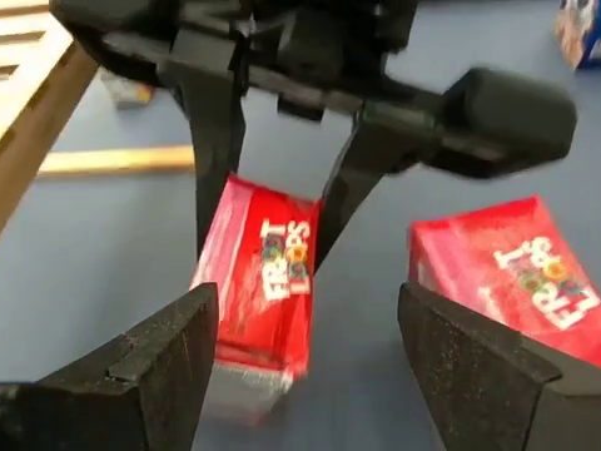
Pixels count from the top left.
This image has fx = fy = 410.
The estimated depth of point (505, 167) from the camera is 164 millimetres.
The direct distance between point (390, 98) and point (217, 118) works out to 63 millimetres.
In camera coordinates, point (343, 137) has a depth of 352 millimetres.
Point (390, 98) appears at a camera distance of 150 millimetres.
